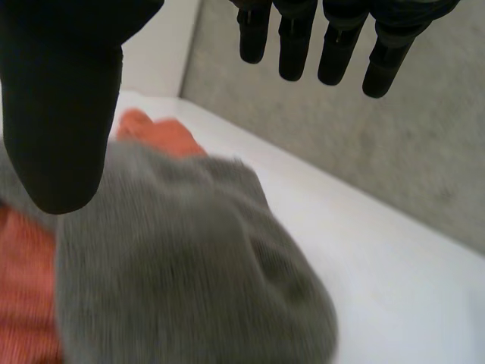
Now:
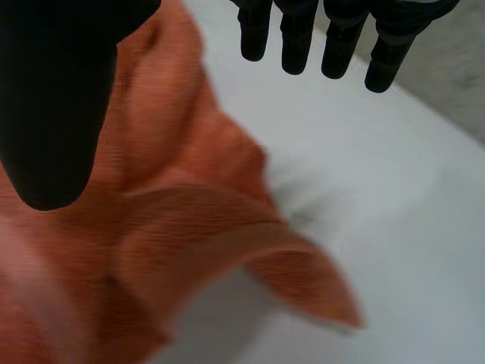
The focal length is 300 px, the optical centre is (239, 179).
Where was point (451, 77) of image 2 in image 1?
[430, 193]
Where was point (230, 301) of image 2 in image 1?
out of view
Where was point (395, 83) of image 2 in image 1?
[379, 201]
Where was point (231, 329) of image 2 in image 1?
out of view
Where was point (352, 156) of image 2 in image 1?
[384, 316]
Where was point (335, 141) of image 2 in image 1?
[360, 299]
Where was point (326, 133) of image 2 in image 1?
[348, 289]
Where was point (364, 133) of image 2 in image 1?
[382, 276]
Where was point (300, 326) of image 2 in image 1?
out of view
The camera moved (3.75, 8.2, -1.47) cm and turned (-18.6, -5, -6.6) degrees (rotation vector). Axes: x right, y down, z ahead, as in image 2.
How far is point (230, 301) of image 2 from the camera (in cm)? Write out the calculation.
Same point in image 1: out of view, so can't triangulate
Depth by eye: about 17.4 cm
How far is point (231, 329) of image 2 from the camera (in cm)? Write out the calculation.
Same point in image 1: out of view, so can't triangulate
Depth by eye: about 16.4 cm
